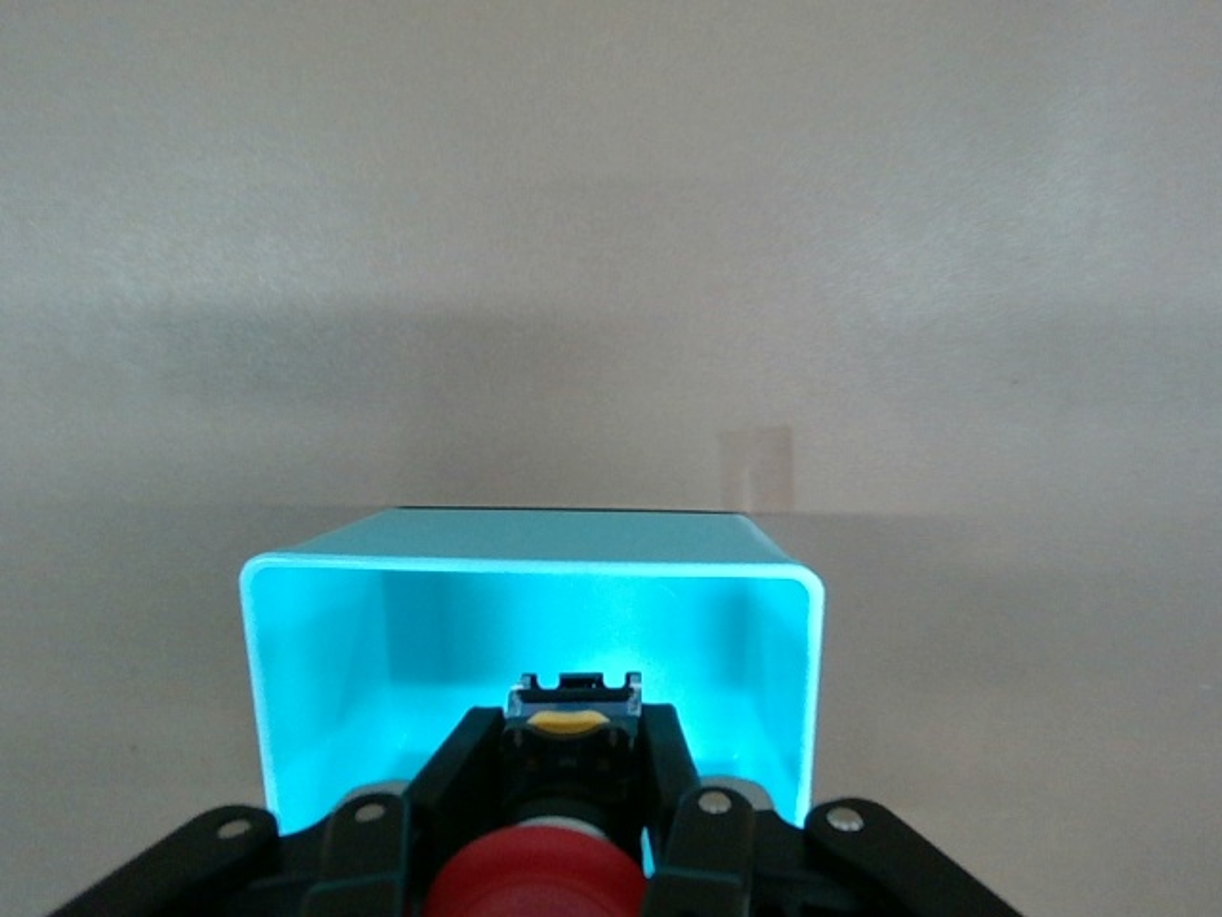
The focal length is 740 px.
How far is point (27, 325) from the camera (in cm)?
24.8
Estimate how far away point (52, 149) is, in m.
0.236
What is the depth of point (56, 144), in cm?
23.5
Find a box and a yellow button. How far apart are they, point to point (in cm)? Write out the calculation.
Box: pixel (396, 621), depth ≈ 26.4 cm
Yellow button: pixel (548, 721), depth ≈ 15.4 cm
Difference in the image plane ≈ 6.5 cm
Depth difference = 26.4 − 15.4 = 11.0 cm
Distance = √(difference in the image plane² + depth difference²) = √(6.5² + 11.0²) = 12.8 cm
